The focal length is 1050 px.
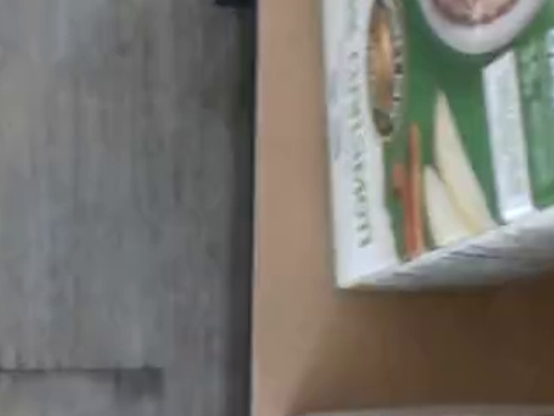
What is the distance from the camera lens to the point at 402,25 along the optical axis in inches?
12.30

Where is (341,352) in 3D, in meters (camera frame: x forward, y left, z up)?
(0.396, -0.024, -0.054)

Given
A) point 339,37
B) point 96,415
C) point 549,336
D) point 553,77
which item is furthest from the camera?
point 96,415

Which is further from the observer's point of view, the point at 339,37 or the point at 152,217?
the point at 152,217

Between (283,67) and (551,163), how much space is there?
0.201 m

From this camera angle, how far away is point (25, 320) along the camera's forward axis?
45.6cm

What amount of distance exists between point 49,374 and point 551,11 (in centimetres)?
29.9

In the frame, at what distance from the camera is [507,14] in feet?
0.803

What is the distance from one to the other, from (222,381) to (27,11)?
0.632 feet

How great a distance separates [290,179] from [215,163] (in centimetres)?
8.5

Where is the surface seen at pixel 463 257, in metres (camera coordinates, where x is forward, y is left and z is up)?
(0.304, -0.053, -0.014)

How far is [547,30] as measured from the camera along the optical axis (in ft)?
0.740

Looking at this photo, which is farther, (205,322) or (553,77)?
(205,322)

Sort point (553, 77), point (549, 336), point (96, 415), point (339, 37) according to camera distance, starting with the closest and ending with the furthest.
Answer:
point (553, 77)
point (339, 37)
point (549, 336)
point (96, 415)

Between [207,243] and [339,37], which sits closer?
[339,37]

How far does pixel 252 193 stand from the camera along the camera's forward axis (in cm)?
41.5

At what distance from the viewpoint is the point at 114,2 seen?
491 millimetres

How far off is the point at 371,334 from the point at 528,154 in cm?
17.5

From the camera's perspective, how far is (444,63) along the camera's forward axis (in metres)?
0.280

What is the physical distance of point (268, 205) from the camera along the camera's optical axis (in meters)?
0.403

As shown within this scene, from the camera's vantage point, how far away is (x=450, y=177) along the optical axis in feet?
0.918

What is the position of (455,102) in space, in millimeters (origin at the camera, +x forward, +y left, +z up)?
(274, -46, 27)

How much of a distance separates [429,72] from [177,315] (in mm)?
214
